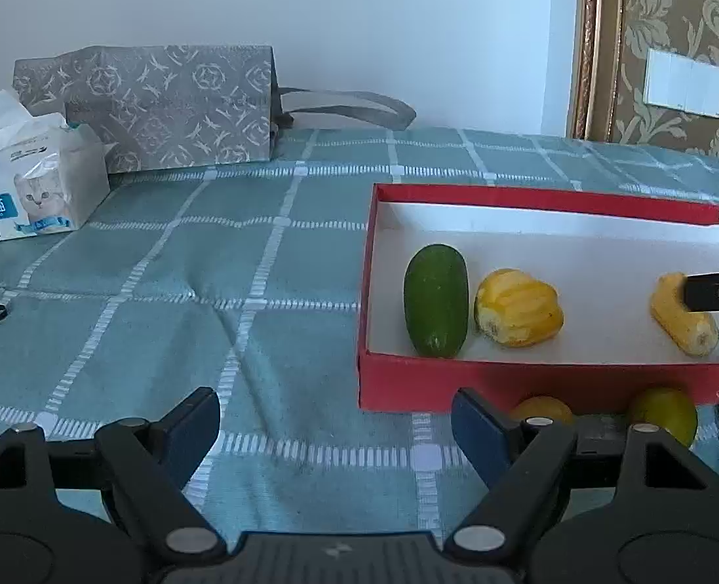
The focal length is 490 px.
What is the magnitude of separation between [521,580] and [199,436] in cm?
8.8

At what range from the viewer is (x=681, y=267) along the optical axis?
0.312 metres

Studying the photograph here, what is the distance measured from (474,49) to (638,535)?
30.09 inches

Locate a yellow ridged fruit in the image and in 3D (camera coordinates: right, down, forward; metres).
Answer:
(517, 308), at (0.080, 0.008, 0.239)

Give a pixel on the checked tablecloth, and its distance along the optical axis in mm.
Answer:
(211, 269), 308 mm

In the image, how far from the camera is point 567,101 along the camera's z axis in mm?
640

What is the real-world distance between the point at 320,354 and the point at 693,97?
0.765 metres

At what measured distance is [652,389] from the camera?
185 mm

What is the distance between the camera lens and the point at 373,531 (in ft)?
0.538

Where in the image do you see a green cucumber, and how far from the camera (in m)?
(435, 299), 0.232 m

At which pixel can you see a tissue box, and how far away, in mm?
(27,187), 322 mm

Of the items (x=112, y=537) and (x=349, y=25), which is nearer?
(x=112, y=537)

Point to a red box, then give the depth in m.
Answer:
(571, 377), 0.189 m

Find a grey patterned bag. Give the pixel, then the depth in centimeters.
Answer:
(158,105), 43.1 centimeters

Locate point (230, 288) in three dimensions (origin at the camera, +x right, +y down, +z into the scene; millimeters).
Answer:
(-78, -2, 289)

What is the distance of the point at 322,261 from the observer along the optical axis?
31.9 centimetres

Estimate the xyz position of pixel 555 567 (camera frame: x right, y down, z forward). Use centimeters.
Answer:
(2.6, 3.6, 5.3)

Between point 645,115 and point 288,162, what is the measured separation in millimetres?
574

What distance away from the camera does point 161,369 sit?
8.97 inches

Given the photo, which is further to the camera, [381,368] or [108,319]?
[108,319]

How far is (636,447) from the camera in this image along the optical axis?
0.272 feet

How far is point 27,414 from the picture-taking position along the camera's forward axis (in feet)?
0.644

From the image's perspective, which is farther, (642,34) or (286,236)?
(642,34)
